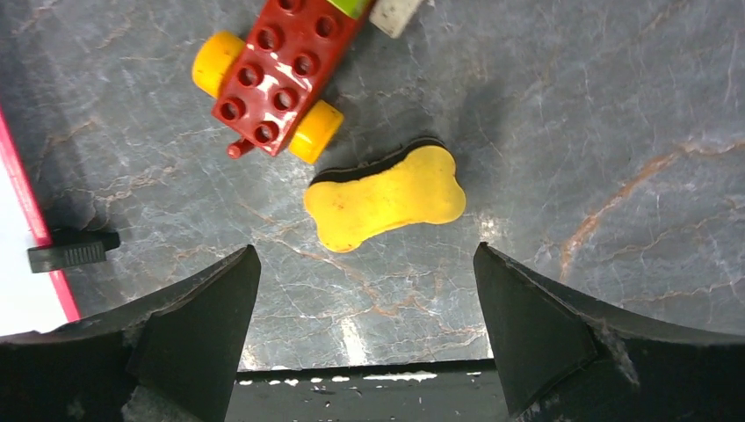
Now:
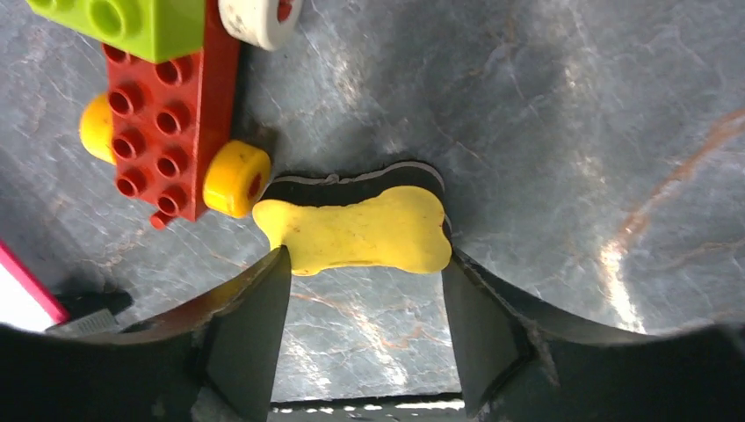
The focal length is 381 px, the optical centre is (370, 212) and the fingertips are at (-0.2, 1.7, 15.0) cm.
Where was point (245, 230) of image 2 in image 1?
[285, 185]
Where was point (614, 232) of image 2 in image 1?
[576, 229]
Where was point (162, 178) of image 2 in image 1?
[270, 110]
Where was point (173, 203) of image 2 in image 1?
[269, 134]
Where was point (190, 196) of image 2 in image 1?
[282, 133]
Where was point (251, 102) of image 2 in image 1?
[340, 75]
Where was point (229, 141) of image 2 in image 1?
[319, 100]
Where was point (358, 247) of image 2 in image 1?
[392, 211]
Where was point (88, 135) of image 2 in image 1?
[203, 61]
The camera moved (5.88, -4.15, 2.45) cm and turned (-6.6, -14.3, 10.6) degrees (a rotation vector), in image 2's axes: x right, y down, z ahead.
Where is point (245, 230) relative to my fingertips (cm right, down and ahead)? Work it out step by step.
Match in image 1: (285, 185)
Lens distortion: small
Corrected for the turn = (285, 185) rotated by (6.6, 14.3, -10.6) degrees = (373, 149)
Disparity in x = 373 - 245 = 128 px
Pixels from centre = 373 - 370 = 3 px
Depth = (focal length * move right - pixels from centre * move ahead) / disparity = (381 * 5.88 - 3 * 2.45) / 128 = (2240.28 - 7.35) / 128 = 2232.93 / 128 = 17.4 cm
Right of the camera = (x - centre x) * depth / focal length = (245 - 370) * 17.4 / 381 = -5.7 cm
Down from the camera = (y - centre y) * depth / focal length = (230 - 212) * 17.4 / 381 = 0.8 cm
From the fingertips = (right, down, depth) - fingertips = (-5.7, 0.8, 17.4) - (-0.2, 1.7, 15.0) = (-5.5, -0.9, 2.4) cm
If I closed now, would that point be between the fingertips? no
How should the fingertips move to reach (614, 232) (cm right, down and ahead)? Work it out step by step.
Match in image 1: (576, 229)
Lens distortion: small
Corrected for the turn = (576, 229) rotated by (6.6, 14.3, -10.6) degrees = (719, 128)
Disparity in x = 719 - 614 = 105 px
Pixels from centre = 719 - 370 = 349 px
Depth = (focal length * move right - pixels from centre * move ahead) / disparity = (381 * 5.88 - 349 * 2.45) / 105 = (2240.28 - 855.05) / 105 = 1385.23 / 105 = 13.2 cm
Right of the camera = (x - centre x) * depth / focal length = (614 - 370) * 13.2 / 381 = 8.5 cm
Down from the camera = (y - centre y) * depth / focal length = (232 - 212) * 13.2 / 381 = 0.7 cm
From the fingertips = (right, down, depth) - fingertips = (8.5, 0.7, 13.2) - (-0.2, 1.7, 15.0) = (8.7, -1.0, -1.8) cm
If I closed now, would that point be between the fingertips? no
